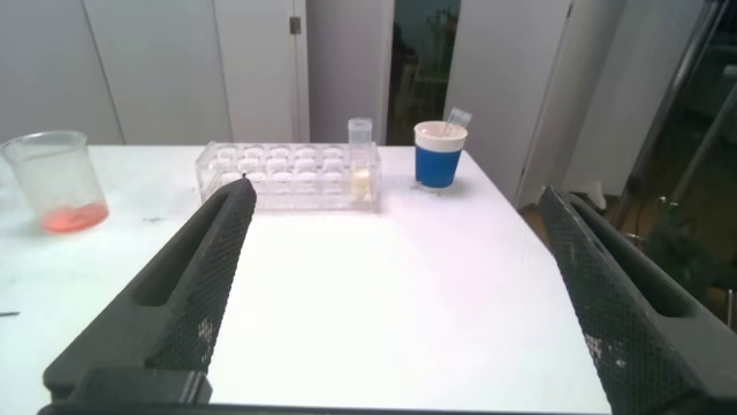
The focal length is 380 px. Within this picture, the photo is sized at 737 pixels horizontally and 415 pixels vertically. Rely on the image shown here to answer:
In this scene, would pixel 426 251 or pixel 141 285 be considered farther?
pixel 426 251

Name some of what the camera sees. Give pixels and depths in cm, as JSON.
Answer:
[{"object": "blue-banded paper cup", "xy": [439, 155], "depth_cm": 53.8}, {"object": "white tube", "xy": [359, 156], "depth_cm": 49.5}]

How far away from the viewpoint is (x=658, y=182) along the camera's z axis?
2.29 metres

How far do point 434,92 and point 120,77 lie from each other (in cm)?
232.4

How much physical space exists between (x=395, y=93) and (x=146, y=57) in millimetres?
2154

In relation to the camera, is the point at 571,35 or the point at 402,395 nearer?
the point at 402,395

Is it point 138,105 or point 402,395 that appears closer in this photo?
point 402,395

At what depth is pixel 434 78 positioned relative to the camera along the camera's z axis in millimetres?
2654

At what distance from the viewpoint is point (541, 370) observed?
0.32 m

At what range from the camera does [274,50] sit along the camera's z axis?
107.5 centimetres

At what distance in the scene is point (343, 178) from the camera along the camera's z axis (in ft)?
1.63

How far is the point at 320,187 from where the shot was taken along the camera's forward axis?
49.8cm

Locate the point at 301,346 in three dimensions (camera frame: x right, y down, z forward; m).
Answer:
(-0.057, 0.118, 0.328)

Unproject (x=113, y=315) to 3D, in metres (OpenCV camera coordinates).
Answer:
(-0.050, 0.020, 0.073)

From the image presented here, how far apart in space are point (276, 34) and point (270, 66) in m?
0.10

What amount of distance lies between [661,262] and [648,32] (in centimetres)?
98.9

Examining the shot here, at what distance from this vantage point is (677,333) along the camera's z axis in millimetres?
72

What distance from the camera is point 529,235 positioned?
483 millimetres
